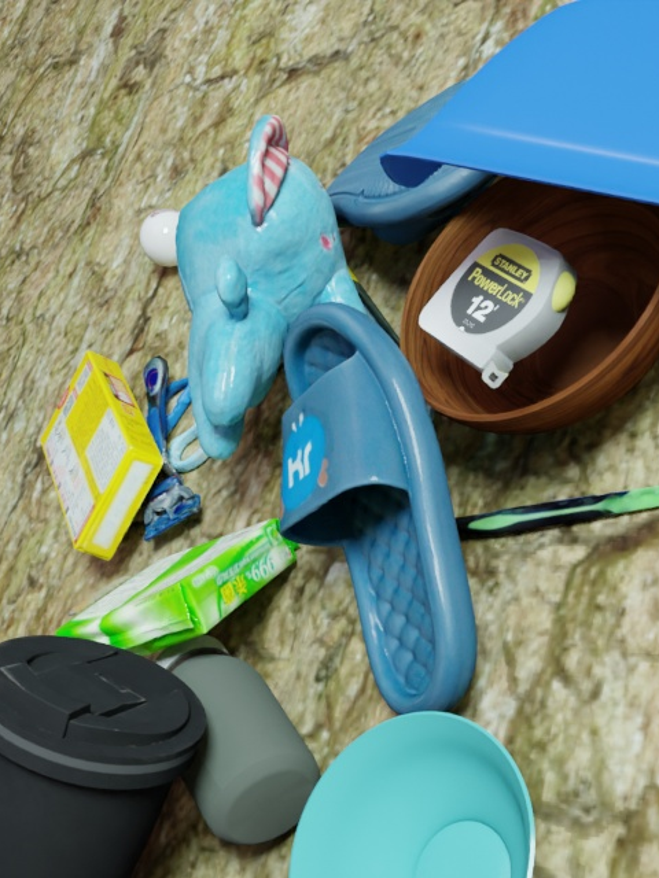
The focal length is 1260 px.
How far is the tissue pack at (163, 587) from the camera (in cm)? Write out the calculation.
Edge pixels: (57, 633), (279, 523)
Actual size parallel to the image plane ~ 13.2 cm
Size in the image = sqrt((279 - 57)**2 + (633 - 523)**2) = 248 px
Depth = focal length * actual size / size in the image = 1260 * 13.2 / 248 = 67.1 cm
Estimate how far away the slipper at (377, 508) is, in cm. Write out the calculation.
Edge pixels: (323, 302), (411, 711)
Actual size parallel to the image plane ~ 19.9 cm
Size in the image = sqrt((411 - 323)**2 + (711 - 302)**2) = 418 px
Depth = focal length * actual size / size in the image = 1260 * 19.9 / 418 = 60.0 cm
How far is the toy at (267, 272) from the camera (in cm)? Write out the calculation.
Edge pixels: (274, 116), (179, 468)
Actual size parallel to the image plane ~ 20.4 cm
Size in the image = sqrt((274 - 179)**2 + (468 - 116)**2) = 365 px
Depth = focal length * actual size / size in the image = 1260 * 20.4 / 365 = 70.4 cm
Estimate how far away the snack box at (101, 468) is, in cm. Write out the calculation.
Edge pixels: (88, 351), (107, 560)
Actual size parallel to the image plane ~ 13.5 cm
Size in the image = sqrt((107 - 88)**2 + (560 - 351)**2) = 210 px
Depth = focal length * actual size / size in the image = 1260 * 13.5 / 210 = 81.0 cm
